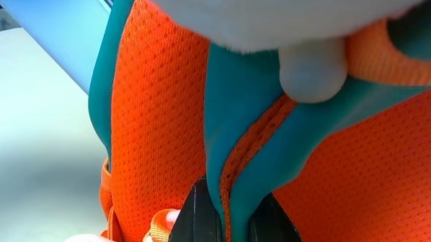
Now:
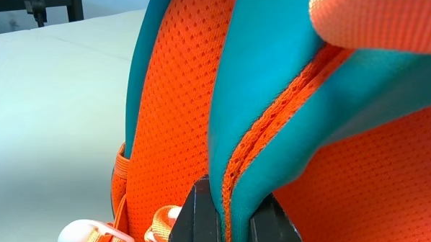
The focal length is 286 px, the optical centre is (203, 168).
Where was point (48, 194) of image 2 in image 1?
[46, 199]
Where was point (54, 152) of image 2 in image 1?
[50, 155]
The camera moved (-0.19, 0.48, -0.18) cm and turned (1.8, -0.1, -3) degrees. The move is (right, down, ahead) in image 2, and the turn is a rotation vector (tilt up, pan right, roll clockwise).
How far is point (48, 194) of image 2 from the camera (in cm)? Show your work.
In image 1: (46, 199)
Lens distortion: small
With the camera's turn undone = (46, 199) rotated by (-1.8, 0.1, 3) degrees = (44, 200)
Shift in y = 200 − 194 = 6 px, too small to triangulate
Depth by eye ≈ 27.2 cm
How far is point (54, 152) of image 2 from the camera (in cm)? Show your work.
In image 1: (50, 155)
Lens distortion: small
With the camera's turn undone = (50, 155) rotated by (-1.8, 0.1, 3) degrees = (52, 156)
Shift in y = 156 − 152 = 4 px, too small to triangulate
Depth by eye ≈ 32.6 cm
